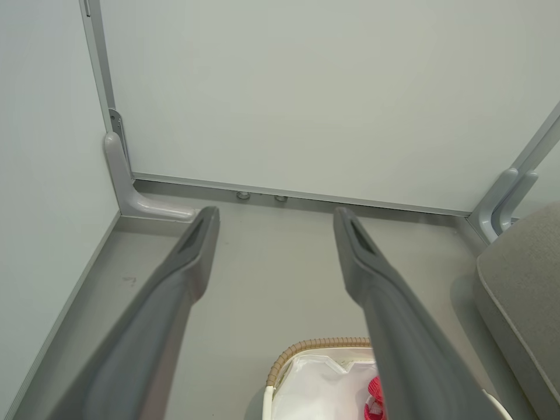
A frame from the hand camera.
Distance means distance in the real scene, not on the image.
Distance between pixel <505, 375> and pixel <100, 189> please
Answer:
about 848 mm
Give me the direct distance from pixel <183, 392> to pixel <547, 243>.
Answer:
about 646 mm
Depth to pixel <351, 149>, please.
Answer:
about 675 mm
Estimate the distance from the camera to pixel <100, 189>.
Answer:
about 484 mm
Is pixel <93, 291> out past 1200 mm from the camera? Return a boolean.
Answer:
false
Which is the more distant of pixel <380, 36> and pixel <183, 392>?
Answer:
pixel <380, 36>
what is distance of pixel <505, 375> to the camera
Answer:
about 561 mm
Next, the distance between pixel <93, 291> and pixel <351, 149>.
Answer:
about 630 mm
